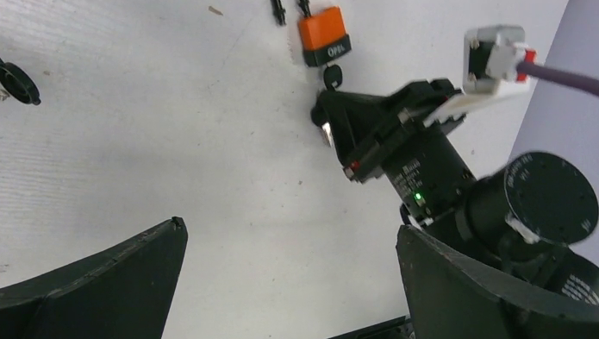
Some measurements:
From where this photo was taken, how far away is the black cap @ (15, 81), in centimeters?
About 20.3 cm.
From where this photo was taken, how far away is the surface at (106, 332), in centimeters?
About 9.1 cm.
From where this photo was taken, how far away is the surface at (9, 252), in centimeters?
About 24.2 cm.
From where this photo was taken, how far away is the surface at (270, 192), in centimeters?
About 37.6 cm.
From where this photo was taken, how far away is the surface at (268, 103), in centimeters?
About 34.5 cm.
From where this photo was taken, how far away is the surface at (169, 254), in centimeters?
About 13.3 cm.
